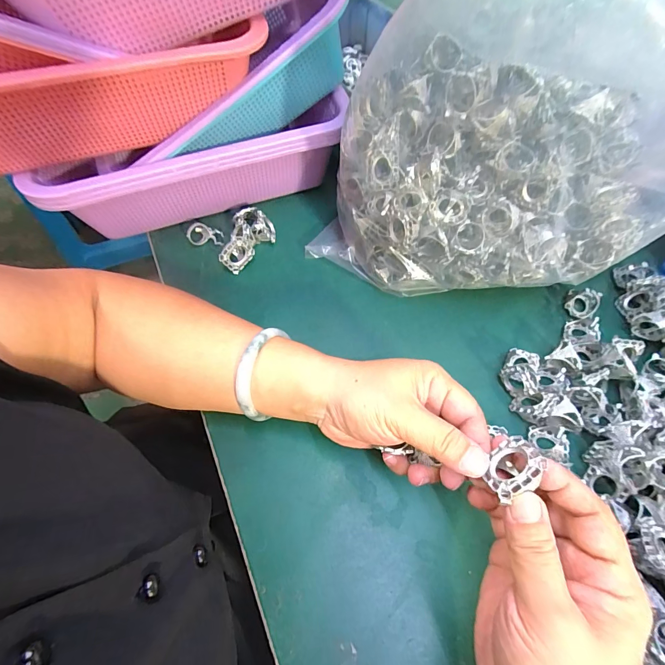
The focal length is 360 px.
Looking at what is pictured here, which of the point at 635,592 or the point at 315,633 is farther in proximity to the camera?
the point at 315,633

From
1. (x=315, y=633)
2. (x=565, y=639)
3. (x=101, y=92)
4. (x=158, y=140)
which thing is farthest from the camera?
(x=158, y=140)

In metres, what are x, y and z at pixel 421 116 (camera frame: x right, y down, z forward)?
(0.069, -0.167, 0.278)

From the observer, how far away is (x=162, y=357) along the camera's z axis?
9.87 inches

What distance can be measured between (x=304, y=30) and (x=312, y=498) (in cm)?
35.8

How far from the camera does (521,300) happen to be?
35.0 centimetres

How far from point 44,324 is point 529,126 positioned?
0.368 metres

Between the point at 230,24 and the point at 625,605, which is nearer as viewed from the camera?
the point at 625,605

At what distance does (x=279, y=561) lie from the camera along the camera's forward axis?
243mm

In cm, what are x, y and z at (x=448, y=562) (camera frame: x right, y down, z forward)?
(7.9, 15.8, 24.5)

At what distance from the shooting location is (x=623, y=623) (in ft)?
0.505

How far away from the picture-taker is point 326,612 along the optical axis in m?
0.231

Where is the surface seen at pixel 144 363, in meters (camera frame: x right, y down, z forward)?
(-0.132, 0.022, 0.251)

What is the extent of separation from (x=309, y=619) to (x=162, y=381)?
0.184m

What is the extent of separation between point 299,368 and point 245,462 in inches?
3.75

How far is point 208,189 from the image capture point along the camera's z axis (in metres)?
0.342

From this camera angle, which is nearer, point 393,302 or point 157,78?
point 157,78

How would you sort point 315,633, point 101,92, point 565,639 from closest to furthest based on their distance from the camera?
point 565,639 < point 315,633 < point 101,92

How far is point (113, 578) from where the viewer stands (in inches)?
6.00

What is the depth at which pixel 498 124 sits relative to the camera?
25.2cm

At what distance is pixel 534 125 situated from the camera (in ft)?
0.893

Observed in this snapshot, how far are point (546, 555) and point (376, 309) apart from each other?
22.2cm

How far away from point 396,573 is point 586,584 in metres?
0.115
